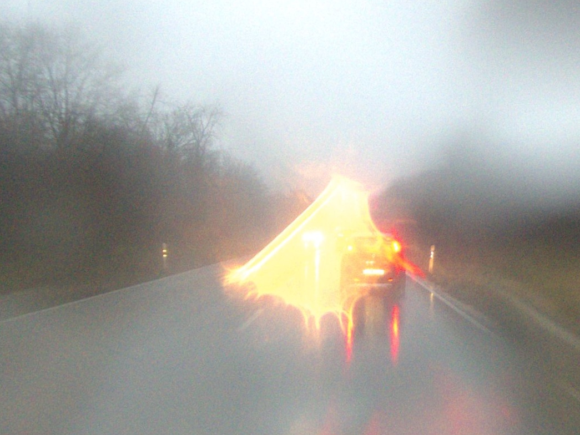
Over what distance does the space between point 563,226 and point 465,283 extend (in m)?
8.26

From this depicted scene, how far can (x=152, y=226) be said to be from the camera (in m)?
45.1

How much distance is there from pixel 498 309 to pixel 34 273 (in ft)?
51.0

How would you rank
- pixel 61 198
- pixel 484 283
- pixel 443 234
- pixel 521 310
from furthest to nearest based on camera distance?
pixel 61 198
pixel 443 234
pixel 484 283
pixel 521 310

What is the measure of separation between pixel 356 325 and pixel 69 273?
10.9m

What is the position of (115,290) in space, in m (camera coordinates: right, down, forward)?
(-4.23, 1.70, 22.32)

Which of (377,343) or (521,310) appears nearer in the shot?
(521,310)

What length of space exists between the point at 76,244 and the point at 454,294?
17.2m

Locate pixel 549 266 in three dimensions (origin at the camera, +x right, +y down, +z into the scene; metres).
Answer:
(8.67, 1.57, 29.35)

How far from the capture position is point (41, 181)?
32.2m

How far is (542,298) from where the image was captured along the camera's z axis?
20.8 m

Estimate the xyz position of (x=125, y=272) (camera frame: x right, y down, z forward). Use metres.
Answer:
(-6.35, 2.02, 35.39)

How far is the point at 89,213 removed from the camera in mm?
36799

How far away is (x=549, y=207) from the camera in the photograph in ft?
96.0

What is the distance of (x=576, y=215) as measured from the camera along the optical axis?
106ft

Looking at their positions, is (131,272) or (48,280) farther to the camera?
(131,272)

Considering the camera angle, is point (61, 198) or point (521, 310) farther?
point (61, 198)

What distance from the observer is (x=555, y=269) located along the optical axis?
98.1 feet

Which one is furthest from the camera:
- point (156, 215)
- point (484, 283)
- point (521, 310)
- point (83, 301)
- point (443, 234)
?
point (156, 215)

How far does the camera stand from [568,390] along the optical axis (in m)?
8.76

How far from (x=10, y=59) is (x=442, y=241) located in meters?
15.1

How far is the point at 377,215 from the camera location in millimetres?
22035

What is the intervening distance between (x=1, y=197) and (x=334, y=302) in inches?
412
